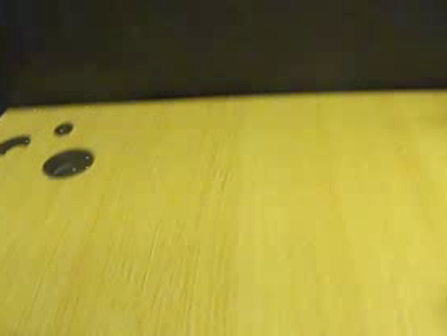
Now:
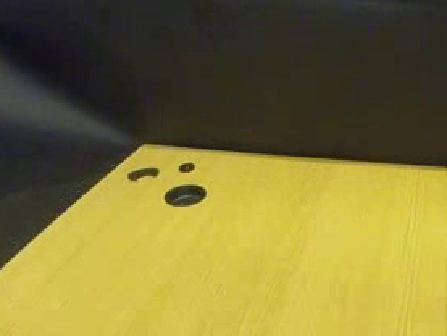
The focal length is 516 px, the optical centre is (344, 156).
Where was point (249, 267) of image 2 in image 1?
[180, 244]
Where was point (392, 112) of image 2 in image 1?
[317, 31]
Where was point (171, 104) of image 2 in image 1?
[39, 53]
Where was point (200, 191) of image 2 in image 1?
[86, 155]
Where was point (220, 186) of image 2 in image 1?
[109, 146]
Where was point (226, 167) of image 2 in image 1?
[112, 122]
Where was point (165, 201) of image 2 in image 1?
[45, 173]
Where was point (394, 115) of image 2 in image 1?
[319, 35]
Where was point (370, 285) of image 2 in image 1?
[343, 243]
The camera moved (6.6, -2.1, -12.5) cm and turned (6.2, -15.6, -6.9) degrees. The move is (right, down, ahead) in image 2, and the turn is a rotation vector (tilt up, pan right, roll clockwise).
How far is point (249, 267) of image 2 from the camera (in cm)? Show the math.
In image 1: (180, 244)
Lens distortion: too large to triangulate
Depth by eye ≈ 51.0 cm
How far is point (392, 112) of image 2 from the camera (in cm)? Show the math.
In image 1: (317, 31)
Lens distortion: too large to triangulate
Depth by eye ≈ 63.1 cm
